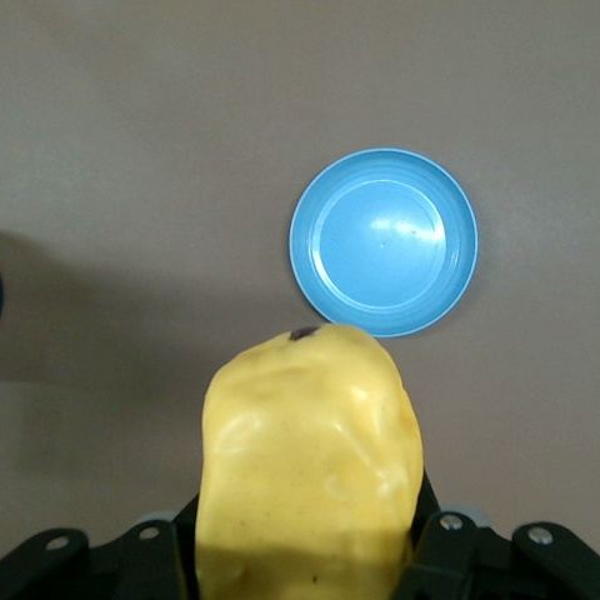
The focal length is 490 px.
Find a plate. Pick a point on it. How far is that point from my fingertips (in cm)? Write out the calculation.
Where the fingertips would meet: at (322, 478), depth ~ 16.4 cm
Plate: at (383, 228), depth ~ 52.3 cm
Ahead = object depth - fingertip depth = 52.3 - 16.4 = 35.9 cm
Right of the fingertips ~ 4.2 cm
Down from the fingertips ~ -13.9 cm
Total distance = sqrt(ahead**2 + right**2 + down**2) = sqrt(35.9**2 + 4.2**2 + (-13.9)**2) = 38.7 cm
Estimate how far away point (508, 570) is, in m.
0.103
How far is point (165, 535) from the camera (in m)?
0.109
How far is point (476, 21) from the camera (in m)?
0.507
